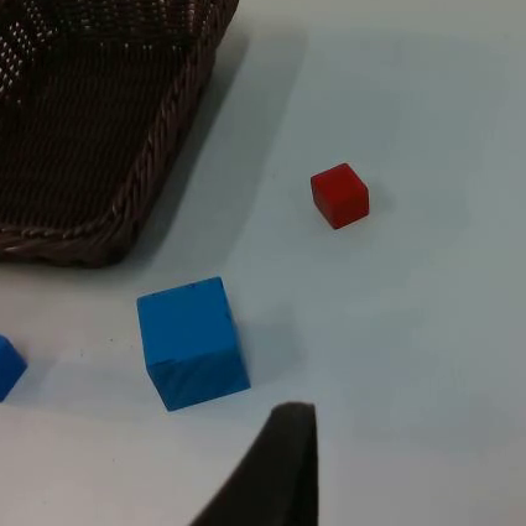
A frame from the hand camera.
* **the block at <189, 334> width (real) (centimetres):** 4.9
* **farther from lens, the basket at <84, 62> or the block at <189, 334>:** basket
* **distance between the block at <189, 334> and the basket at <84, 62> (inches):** 13.6
